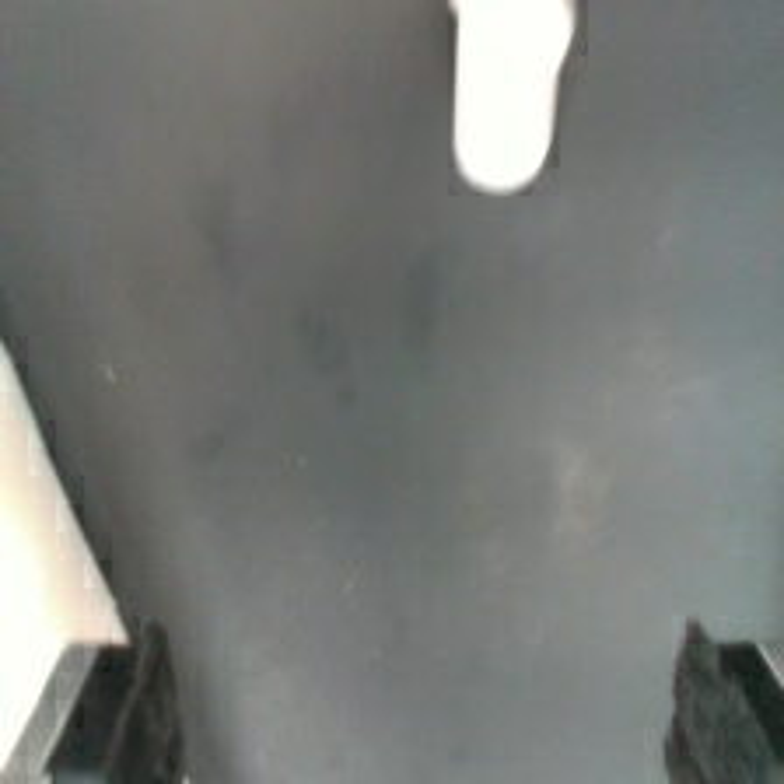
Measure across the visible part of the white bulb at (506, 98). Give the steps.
Actual span ≈ 2.0 cm
Endpoints: (456, 98), (554, 98)
Span in the image = 554 − 456 = 98 px
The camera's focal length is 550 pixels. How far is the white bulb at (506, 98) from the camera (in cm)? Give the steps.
Distance = focal length × actual span / span in the image = 550 × 2.0 / 98 = 11.2 cm
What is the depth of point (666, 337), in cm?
15.0
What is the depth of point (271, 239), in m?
0.143
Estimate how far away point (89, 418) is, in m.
0.154
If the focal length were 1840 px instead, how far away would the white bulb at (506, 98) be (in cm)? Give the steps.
Distance = focal length × actual span / span in the image = 1840 × 2.0 / 98 = 37.6 cm
